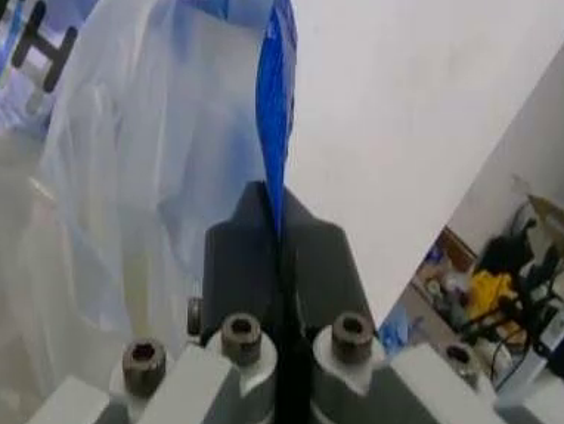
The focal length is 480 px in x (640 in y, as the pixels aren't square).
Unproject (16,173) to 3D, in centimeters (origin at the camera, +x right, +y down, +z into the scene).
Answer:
(-13.5, -1.5, 22.7)

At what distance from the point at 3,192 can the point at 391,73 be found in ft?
1.15

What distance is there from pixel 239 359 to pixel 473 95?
552mm

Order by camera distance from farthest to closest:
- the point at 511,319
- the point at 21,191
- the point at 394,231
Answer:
1. the point at 511,319
2. the point at 394,231
3. the point at 21,191

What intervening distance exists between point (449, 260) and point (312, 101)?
13.638 feet

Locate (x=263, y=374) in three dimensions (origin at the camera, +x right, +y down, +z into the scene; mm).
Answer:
(-3, 21, 83)

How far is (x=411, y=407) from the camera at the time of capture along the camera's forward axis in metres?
0.07

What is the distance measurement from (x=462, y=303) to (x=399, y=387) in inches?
167.80

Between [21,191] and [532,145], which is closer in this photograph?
[21,191]

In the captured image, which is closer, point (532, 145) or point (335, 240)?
point (335, 240)

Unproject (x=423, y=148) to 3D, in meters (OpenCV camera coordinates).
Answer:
(0.157, -0.054, 0.562)

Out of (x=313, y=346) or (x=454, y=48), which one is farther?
(x=454, y=48)

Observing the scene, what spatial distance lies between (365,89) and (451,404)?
39.9 cm

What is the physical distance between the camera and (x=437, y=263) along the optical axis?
166.03 inches

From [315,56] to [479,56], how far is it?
24.0cm

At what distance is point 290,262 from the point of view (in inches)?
4.27

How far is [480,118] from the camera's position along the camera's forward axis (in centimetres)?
60.8

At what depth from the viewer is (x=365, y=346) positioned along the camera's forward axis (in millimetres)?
86

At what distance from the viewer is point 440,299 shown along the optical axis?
4.00 meters

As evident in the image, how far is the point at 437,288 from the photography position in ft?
13.29

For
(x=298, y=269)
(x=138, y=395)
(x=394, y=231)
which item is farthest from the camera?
(x=394, y=231)

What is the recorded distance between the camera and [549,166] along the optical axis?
4.13 meters

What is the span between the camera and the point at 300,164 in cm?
44.5
